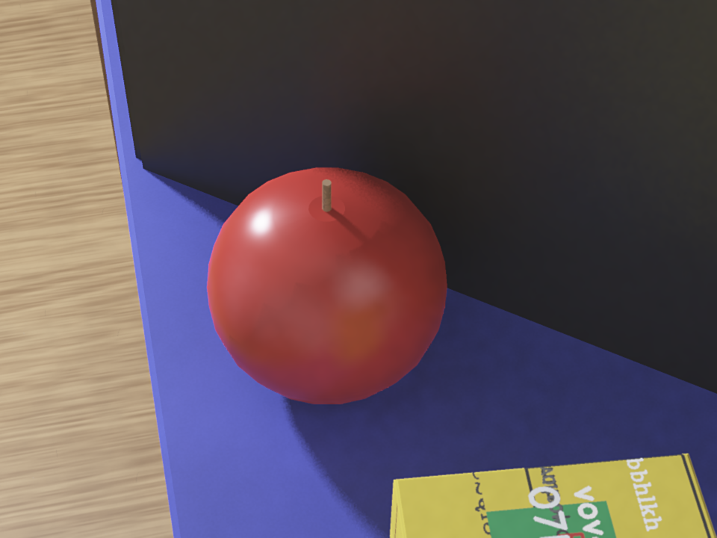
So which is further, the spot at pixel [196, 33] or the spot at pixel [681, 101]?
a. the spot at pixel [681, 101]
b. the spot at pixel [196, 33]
b. the spot at pixel [196, 33]
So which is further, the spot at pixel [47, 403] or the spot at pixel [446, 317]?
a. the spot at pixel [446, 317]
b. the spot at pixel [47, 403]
b. the spot at pixel [47, 403]
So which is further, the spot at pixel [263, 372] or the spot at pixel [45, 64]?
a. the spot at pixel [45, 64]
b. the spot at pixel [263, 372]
a. the spot at pixel [45, 64]
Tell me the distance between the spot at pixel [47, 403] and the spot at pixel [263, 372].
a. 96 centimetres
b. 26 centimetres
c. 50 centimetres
a. 96 centimetres
